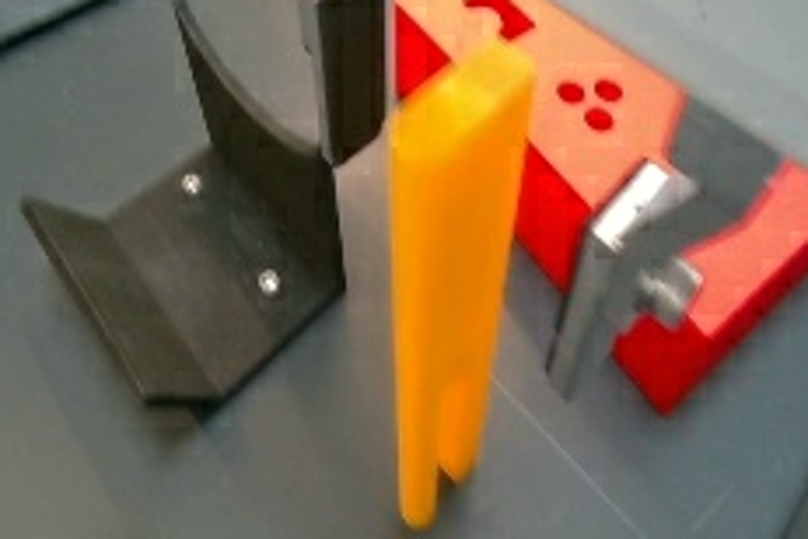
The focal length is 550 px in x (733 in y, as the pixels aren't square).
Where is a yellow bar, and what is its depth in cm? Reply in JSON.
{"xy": [459, 145], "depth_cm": 11.6}
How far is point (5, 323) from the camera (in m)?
0.28
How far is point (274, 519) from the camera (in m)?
0.23
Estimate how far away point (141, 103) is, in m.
0.36
